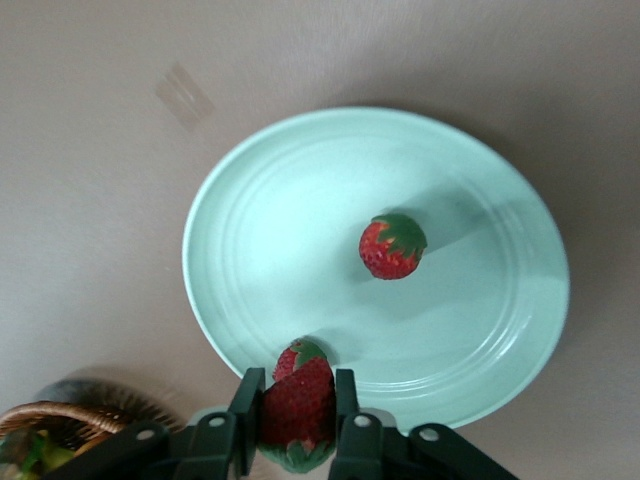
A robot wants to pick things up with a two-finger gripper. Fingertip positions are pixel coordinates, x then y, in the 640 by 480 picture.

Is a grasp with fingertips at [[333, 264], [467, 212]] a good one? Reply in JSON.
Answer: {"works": true}

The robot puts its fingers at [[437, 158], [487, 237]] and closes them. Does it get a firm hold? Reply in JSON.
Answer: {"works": false, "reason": "misses"}

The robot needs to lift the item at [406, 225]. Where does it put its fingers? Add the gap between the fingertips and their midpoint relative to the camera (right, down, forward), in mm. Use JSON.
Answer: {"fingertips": [[344, 228], [447, 244]], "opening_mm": 53, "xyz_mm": [37, -4, 201]}

